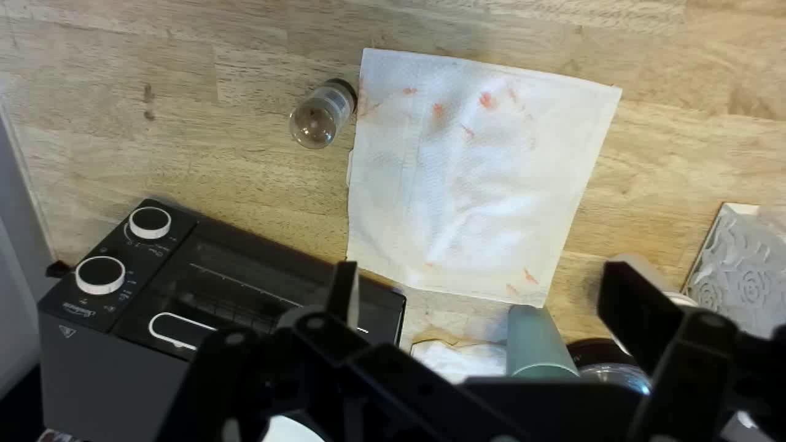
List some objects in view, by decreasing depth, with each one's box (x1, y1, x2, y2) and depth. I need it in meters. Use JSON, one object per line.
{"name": "white cloth", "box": [411, 341, 507, 384], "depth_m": 0.683}
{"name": "white paper towel", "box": [347, 48, 621, 307], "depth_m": 0.531}
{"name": "green cup", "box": [506, 305, 579, 379], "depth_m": 0.529}
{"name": "silver embossed box", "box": [683, 203, 786, 337], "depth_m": 0.493}
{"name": "black toaster oven", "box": [38, 199, 405, 442], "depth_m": 0.442}
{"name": "clear glass jar", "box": [289, 79, 357, 149], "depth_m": 0.409}

